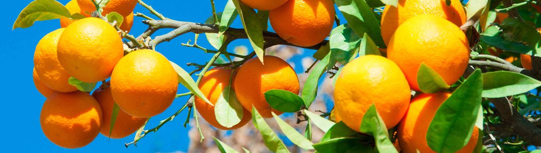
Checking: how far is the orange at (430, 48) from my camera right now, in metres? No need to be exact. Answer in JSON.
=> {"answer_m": 0.75}
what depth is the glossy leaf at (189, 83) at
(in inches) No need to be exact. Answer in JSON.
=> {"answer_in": 34}
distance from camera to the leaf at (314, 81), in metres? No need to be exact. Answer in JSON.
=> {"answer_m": 0.90}
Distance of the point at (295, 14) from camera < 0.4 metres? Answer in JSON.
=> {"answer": false}
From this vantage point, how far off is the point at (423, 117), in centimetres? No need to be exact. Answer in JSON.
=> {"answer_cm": 75}
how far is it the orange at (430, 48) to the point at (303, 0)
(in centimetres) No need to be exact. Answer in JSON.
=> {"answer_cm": 22}
